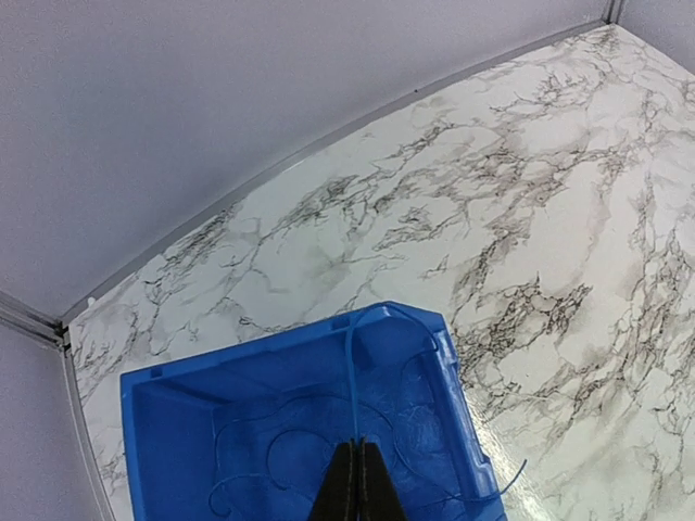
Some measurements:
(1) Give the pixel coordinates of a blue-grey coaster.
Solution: I don't see any blue-grey coaster in this image.
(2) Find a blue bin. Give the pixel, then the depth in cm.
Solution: <273, 350>, 22 cm
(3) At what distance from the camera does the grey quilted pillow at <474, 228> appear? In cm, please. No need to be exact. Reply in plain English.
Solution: This image doesn't seem to have a grey quilted pillow in it.
